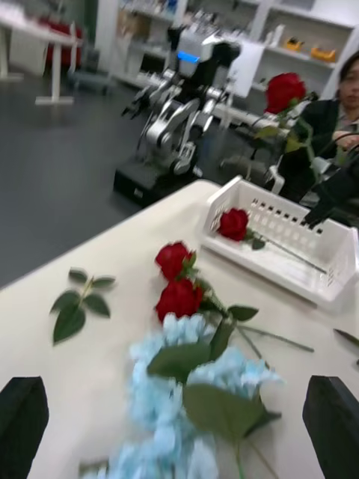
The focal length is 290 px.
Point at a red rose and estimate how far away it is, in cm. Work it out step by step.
Pixel: (181, 298)
Opposite edges: (157, 304), (202, 293)
Span in the image = sqrt((202 - 157)**2 + (304 - 293)**2) = 46 px
Actual span ~ 7.8 cm
Depth = focal length * actual span / span in the image = 290 * 7.8 / 46 = 49.2 cm
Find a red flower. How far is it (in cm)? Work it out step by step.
Pixel: (235, 223)
Opposite edges: (230, 238), (237, 209)
Span in the image = sqrt((237 - 230)**2 + (238 - 209)**2) = 30 px
Actual span ~ 7.7 cm
Depth = focal length * actual span / span in the image = 290 * 7.7 / 30 = 74.4 cm
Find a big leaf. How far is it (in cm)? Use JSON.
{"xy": [179, 363], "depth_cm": 36.3}
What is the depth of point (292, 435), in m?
0.414
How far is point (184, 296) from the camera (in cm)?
49.3
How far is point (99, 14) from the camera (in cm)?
598.8
